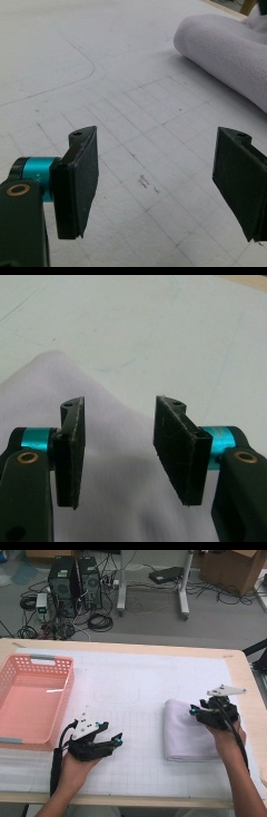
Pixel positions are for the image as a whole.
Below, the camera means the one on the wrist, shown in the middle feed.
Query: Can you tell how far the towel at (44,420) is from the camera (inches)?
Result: The towel at (44,420) sits 6.8 in from the camera.
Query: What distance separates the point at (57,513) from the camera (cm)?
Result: Along the camera's viewing axis, the point at (57,513) is 14.2 cm out.
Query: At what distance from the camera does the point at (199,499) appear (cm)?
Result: The distance from the camera to the point at (199,499) is 8.3 cm.
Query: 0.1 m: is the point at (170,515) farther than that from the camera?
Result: yes
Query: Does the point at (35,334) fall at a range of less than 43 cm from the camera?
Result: yes
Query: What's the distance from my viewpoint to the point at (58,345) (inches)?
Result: In this image, the depth of the point at (58,345) is roughly 8.3 in.
